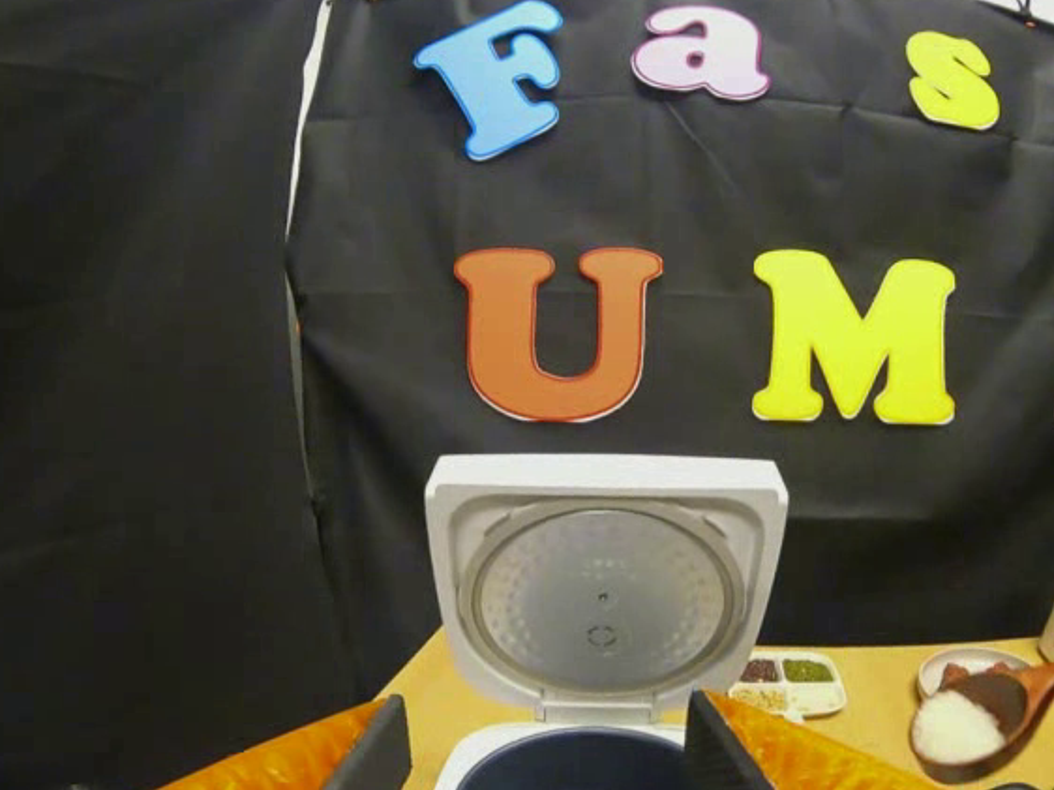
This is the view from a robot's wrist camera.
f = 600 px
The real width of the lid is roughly 0.215 meters.
